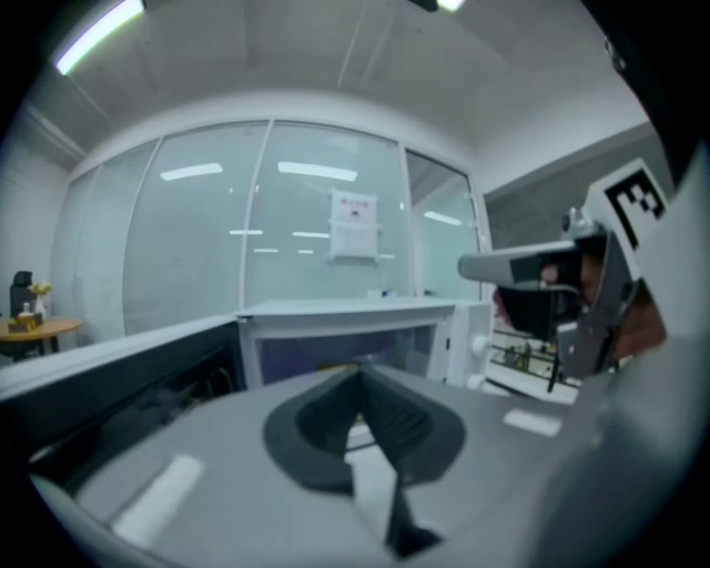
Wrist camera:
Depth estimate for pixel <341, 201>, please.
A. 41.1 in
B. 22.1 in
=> A
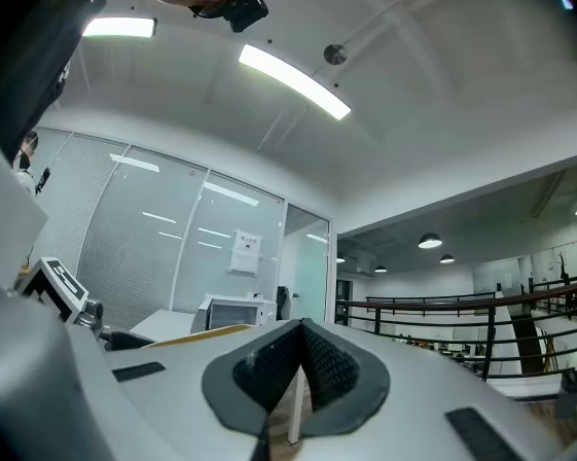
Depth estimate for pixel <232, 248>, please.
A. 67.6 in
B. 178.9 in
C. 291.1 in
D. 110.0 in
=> A
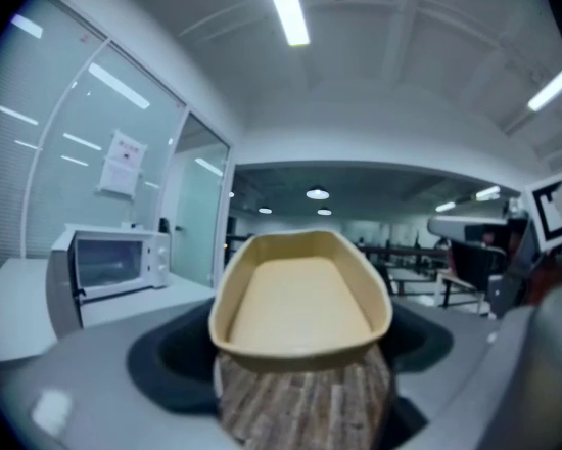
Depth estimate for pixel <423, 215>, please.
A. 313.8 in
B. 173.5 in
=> B
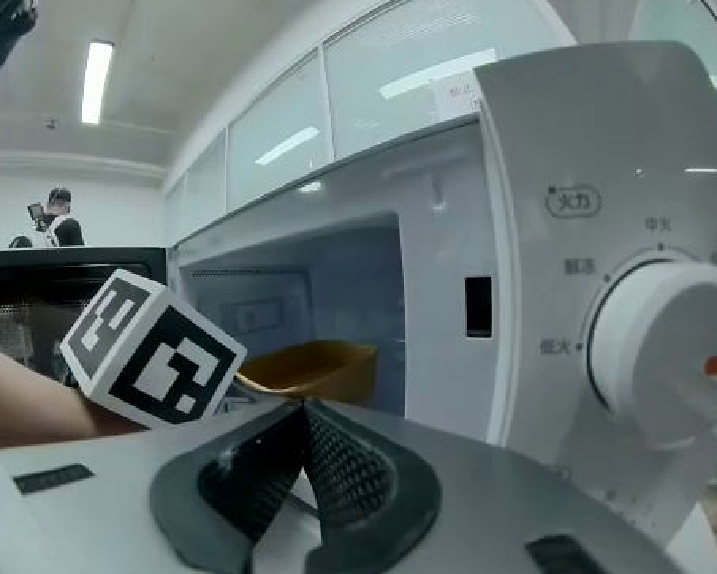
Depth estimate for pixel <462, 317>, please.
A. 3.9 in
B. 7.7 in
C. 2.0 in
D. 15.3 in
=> A
